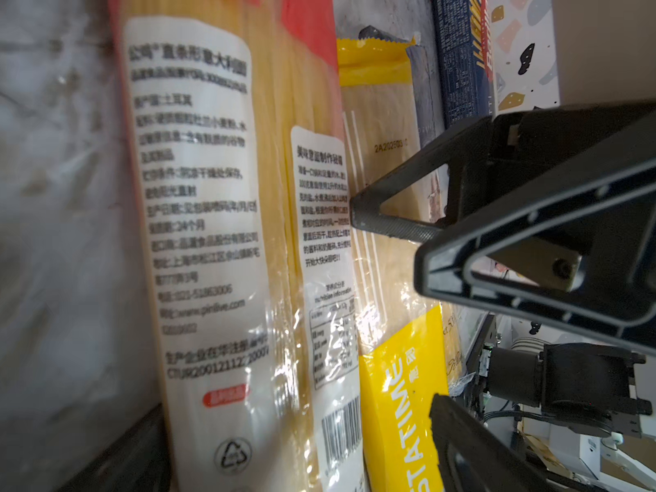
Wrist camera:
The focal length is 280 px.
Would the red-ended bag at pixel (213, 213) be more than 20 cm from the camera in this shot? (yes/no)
No
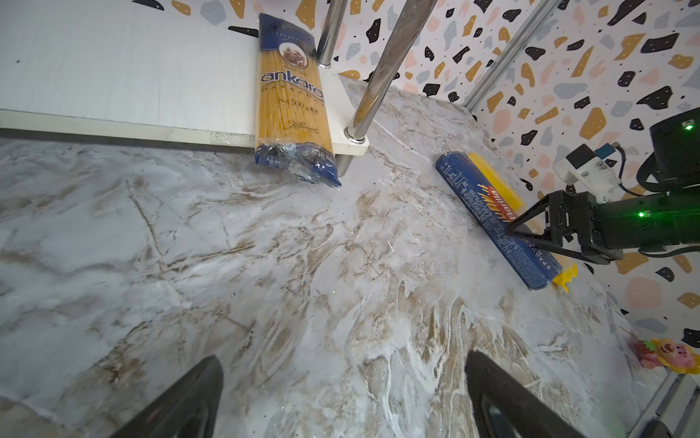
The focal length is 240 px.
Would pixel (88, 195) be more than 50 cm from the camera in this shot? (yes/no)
No
